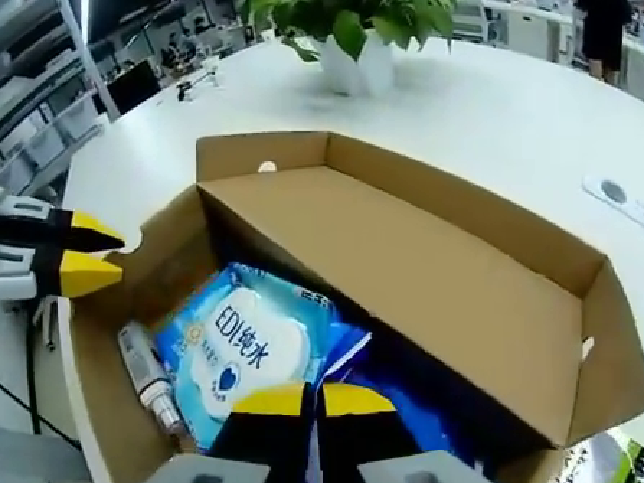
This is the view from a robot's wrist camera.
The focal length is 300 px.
The point at (525,336) is at a depth of 0.122 m.
The distance between the camera and the point at (463,114) comes out to 0.398 m.
From the lens, the point at (424,55) is about 0.651 m away.
The difference in camera distance, the point at (222,340) minus the point at (285,415), is 0.097 m.
From the lens, the point at (283,62) is about 0.869 m away.
